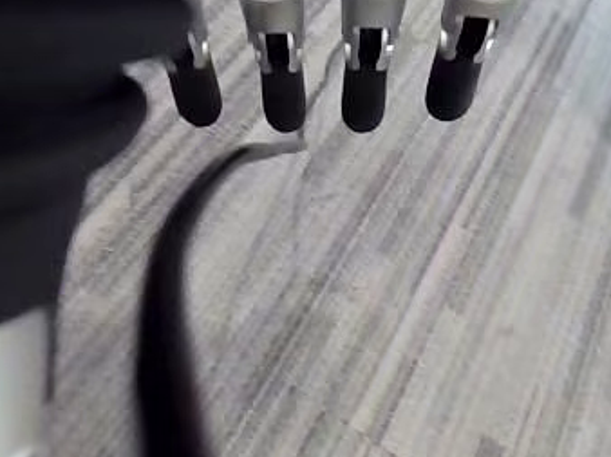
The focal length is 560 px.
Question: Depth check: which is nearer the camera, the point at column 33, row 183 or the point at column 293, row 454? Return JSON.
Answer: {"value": "point at column 33, row 183"}

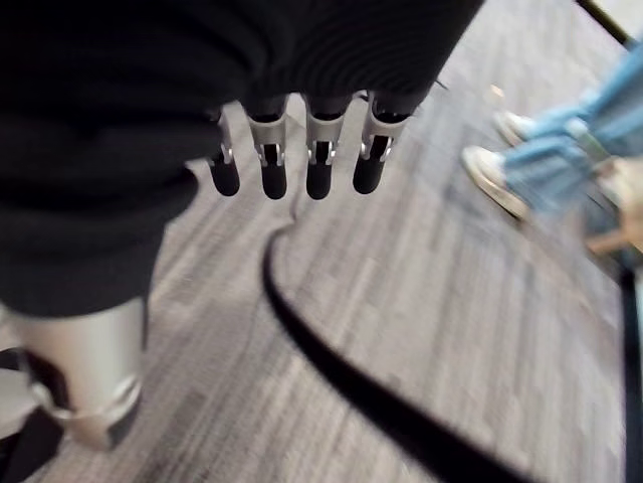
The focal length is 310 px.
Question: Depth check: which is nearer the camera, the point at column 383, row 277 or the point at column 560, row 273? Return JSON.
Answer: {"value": "point at column 383, row 277"}

